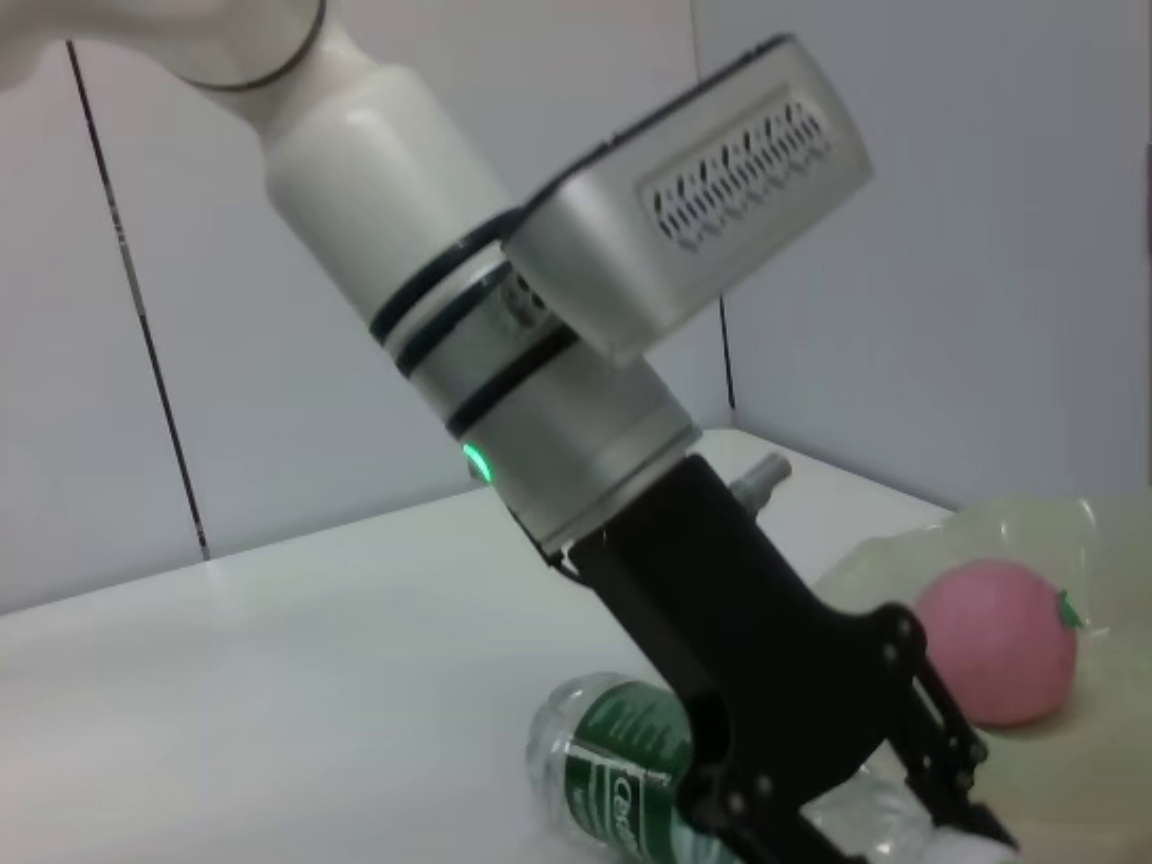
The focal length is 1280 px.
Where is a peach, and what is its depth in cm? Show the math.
Position in the image: (996, 642)
Edge pixels: (970, 563), (1034, 722)
Apparent size = sqrt((1034 - 970)^2 + (722 - 563)^2) = 171 px
True size: about 6.5 cm
Distance from the camera = focal length * true size / apparent size = 1280 * 6.5 / 171 = 48.7 cm
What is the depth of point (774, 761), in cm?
33.5
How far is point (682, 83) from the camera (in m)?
0.88
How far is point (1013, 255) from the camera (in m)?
0.64
